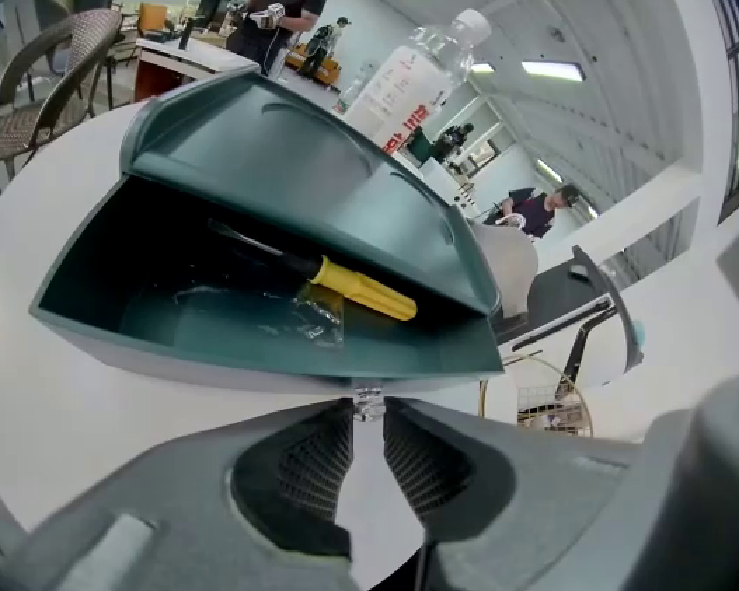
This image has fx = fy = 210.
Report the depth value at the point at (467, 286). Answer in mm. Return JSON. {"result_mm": 167}
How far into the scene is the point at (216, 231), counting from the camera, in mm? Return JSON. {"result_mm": 105}
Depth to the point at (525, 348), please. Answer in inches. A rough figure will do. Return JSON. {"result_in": 37}
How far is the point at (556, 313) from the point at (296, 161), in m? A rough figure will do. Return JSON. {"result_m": 1.24}
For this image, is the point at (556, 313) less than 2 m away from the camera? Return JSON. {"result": true}
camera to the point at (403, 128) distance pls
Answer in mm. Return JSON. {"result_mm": 158}
